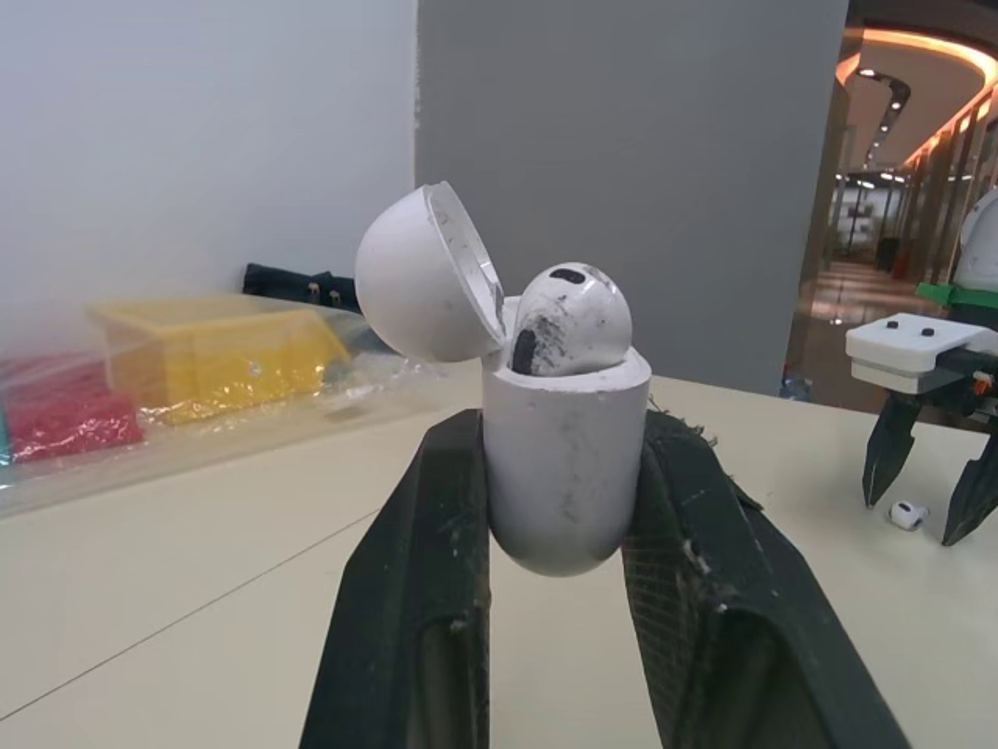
The breadth of the lid near column 428, row 281 is about 17 millimetres.
